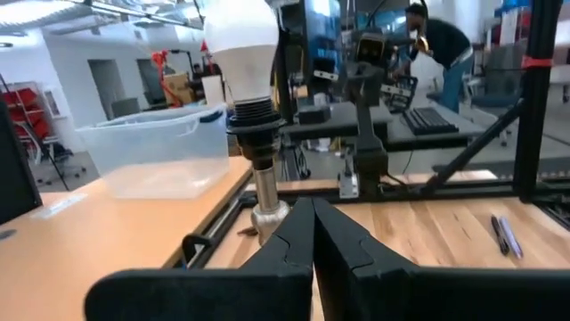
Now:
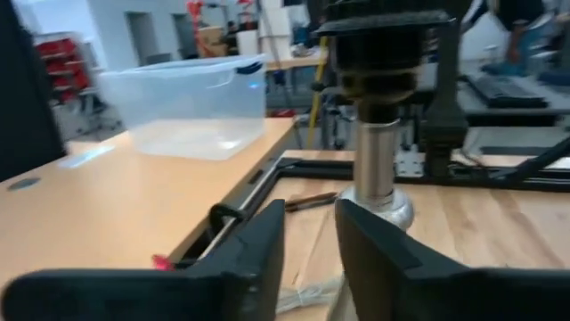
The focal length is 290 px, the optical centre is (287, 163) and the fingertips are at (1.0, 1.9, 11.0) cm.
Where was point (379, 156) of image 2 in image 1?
[268, 188]
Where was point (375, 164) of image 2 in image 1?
[266, 194]
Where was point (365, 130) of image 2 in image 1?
[258, 173]
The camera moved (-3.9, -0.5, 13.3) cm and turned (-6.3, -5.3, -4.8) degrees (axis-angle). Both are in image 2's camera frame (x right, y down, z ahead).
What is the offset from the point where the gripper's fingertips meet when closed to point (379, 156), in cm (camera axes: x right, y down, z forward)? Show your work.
In image 1: (268, 188)
Lens distortion: small
Corrected for the turn = (268, 188) rotated by (6.3, 5.3, 4.8) degrees = (294, 156)
Parallax in x = 294 − 379 = -85 px
Pixels from centre = 294 − 287 = 7 px
Depth = (focal length × move right − pixels from centre × move ahead) / parallax = (290 × (-3.9) − 7 × 13.3) / (-85) = (-1131 − 93.1) / (-85) = -1224.1 / (-85) = 14.4 cm
Right of the camera = (x − centre x) × depth / focal length = (379 − 287) × 14.4 / 290 = 4.6 cm
Down from the camera = (y − centre y) × depth / focal length = (156 − 163) × 14.4 / 290 = -0.3 cm
From the fingertips = (right, down, depth) − fingertips = (4.6, -0.3, 14.4) − (1.0, 1.9, 11.0) = (3.6, -2.2, 3.4) cm
Between the fingers? no
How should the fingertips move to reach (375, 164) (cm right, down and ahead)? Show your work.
In image 1: (266, 194)
Lens distortion: small
Corrected for the turn = (266, 194) rotated by (6.3, 5.3, 4.8) degrees = (292, 161)
Parallax in x = 292 − 375 = -83 px
Pixels from centre = 292 − 287 = 5 px
Depth = (focal length × move right − pixels from centre × move ahead) / parallax = (290 × (-3.9) − 5 × 13.3) / (-83) = (-1131 − 66.5) / (-83) = -1197.5 / (-83) = 14.4 cm
Right of the camera = (x − centre x) × depth / focal length = (375 − 287) × 14.4 / 290 = 4.4 cm
Down from the camera = (y − centre y) × depth / focal length = (164 − 163) × 14.4 / 290 = 0.0 cm
From the fingertips = (right, down, depth) − fingertips = (4.4, 0.0, 14.4) − (1.0, 1.9, 11.0) = (3.4, -1.9, 3.4) cm
Between the fingers? no
